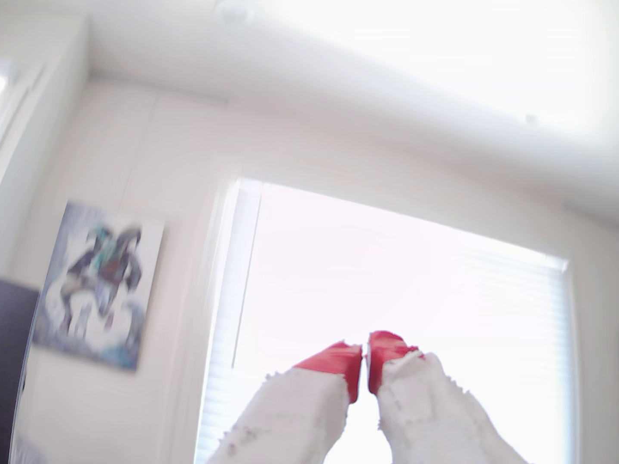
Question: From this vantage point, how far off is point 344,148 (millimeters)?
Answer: 2860mm from the camera.

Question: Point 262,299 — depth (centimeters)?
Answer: Its depth is about 242.3cm.

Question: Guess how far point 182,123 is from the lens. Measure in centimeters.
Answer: Point 182,123 sits about 272.8cm away.

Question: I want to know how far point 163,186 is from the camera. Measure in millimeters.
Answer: I'd estimate 2562mm.

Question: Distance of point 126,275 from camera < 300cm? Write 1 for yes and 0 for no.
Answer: 1

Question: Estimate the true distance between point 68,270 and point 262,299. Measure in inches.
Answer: I'd say 37.4in.

